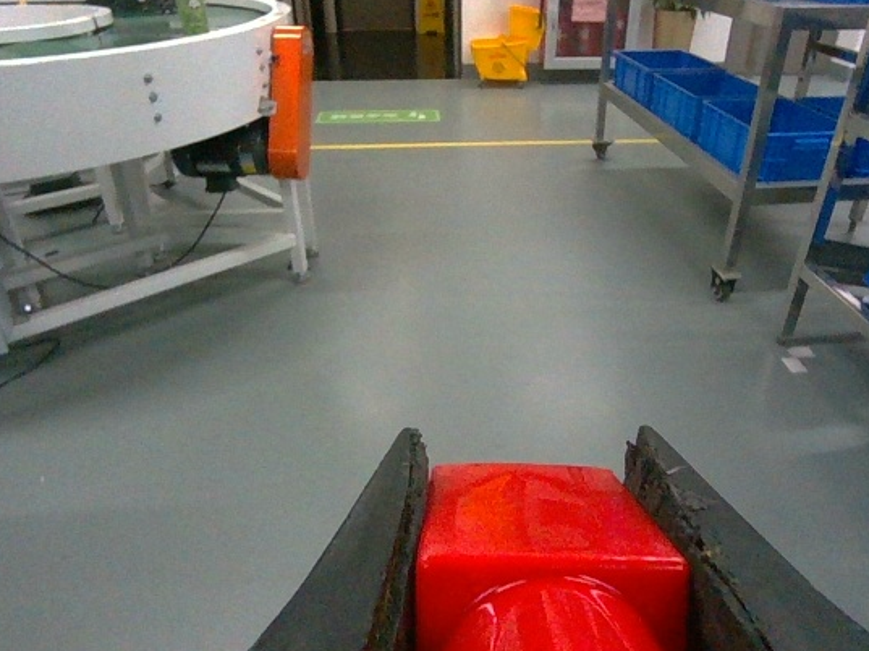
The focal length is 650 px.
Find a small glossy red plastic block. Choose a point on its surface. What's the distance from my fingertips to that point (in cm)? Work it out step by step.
Where the fingertips would meet: pixel (527, 455), depth ~ 10.1 cm
Small glossy red plastic block: pixel (505, 525), depth ~ 7.9 cm
Ahead = object depth - fingertip depth = 7.9 - 10.1 = -2.2 cm
Right of the fingertips ~ -0.5 cm
Down from the fingertips ~ 0.3 cm
Straight-line distance = sqrt(ahead**2 + right**2 + down**2) = sqrt((-2.2)**2 + (-0.5)**2 + 0.3**2) = 2.3 cm
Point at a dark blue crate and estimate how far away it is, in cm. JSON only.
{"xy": [678, 93], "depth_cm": 243.7}
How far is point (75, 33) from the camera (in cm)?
185.4
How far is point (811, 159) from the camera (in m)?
1.969
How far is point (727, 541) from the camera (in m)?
0.072
